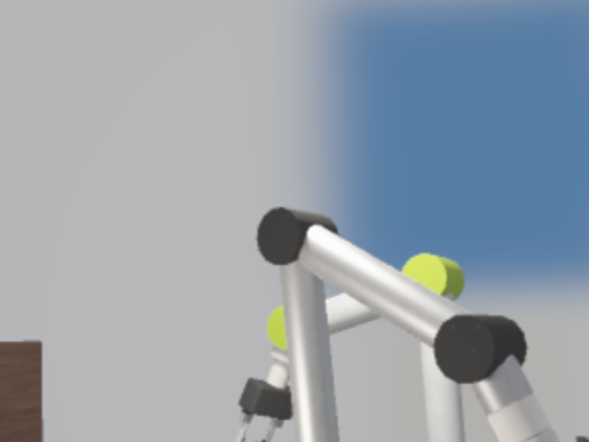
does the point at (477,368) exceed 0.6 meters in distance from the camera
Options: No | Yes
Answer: Yes
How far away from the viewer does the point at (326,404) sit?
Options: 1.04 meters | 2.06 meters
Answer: 1.04 meters
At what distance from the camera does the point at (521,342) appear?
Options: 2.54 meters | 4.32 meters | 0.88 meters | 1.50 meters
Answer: 0.88 meters
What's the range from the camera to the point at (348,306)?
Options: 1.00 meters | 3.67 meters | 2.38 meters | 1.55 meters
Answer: 1.55 meters
